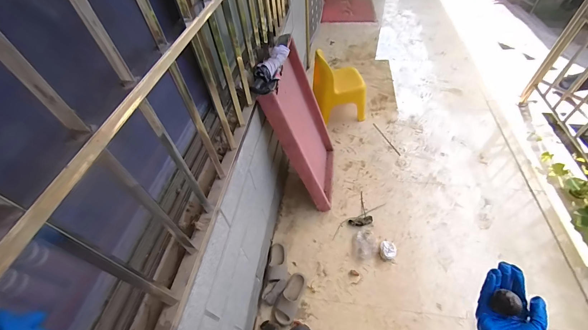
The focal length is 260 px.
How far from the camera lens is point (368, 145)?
200.6 cm

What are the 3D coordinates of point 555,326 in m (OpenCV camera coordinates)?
(1.411, 0.871, 1.418)

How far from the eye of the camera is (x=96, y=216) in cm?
63.7

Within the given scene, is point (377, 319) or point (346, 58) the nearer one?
point (377, 319)

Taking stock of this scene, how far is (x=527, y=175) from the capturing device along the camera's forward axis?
1.88m

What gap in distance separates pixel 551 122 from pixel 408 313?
1.96m

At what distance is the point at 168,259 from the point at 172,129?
0.39m

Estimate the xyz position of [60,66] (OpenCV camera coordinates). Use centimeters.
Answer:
(-41.4, -17.6, 46.6)

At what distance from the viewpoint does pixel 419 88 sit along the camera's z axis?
92.41 inches

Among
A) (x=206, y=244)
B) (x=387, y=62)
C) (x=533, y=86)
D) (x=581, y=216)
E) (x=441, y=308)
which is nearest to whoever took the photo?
(x=206, y=244)

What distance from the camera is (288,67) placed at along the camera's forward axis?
1.27 metres

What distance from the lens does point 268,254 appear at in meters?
1.50

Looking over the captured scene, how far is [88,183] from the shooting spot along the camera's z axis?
0.57m

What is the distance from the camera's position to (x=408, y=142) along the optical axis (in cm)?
197.4

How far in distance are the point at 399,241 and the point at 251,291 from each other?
0.89 m

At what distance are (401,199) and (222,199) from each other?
127.3cm

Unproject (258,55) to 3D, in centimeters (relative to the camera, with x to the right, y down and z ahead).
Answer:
(-15.4, -47.8, 114.7)

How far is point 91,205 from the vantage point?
611 mm

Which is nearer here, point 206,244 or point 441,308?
point 206,244

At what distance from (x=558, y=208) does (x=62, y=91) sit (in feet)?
7.95

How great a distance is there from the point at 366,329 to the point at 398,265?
1.216 feet

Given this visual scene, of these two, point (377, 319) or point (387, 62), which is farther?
point (387, 62)

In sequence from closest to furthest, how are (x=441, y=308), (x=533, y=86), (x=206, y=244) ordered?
(x=206, y=244) < (x=441, y=308) < (x=533, y=86)
